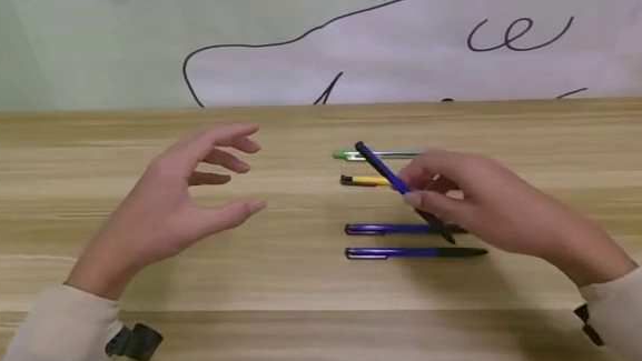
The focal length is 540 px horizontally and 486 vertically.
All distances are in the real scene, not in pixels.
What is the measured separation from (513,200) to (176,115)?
0.425 metres

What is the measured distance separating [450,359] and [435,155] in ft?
0.637

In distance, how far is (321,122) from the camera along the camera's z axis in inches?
27.65

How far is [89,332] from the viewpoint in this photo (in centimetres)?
37.9

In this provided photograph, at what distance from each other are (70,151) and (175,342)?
300 mm

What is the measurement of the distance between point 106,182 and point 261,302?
0.801 ft

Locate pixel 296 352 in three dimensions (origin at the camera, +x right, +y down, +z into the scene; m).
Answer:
(-0.025, 0.166, 0.518)

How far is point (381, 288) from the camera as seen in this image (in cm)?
55.8

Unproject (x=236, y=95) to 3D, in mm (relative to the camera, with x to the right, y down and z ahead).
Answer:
(-112, -124, 706)

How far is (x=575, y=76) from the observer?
2.376ft

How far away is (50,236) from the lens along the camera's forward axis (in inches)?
22.24

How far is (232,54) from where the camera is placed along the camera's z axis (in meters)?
0.660

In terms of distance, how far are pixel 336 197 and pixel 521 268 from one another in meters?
0.193

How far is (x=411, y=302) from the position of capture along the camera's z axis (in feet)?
1.799

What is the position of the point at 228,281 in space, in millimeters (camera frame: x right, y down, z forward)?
(-92, 108, 550)

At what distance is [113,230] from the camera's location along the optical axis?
0.398 meters

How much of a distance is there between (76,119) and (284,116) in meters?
0.276

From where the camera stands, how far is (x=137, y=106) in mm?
698
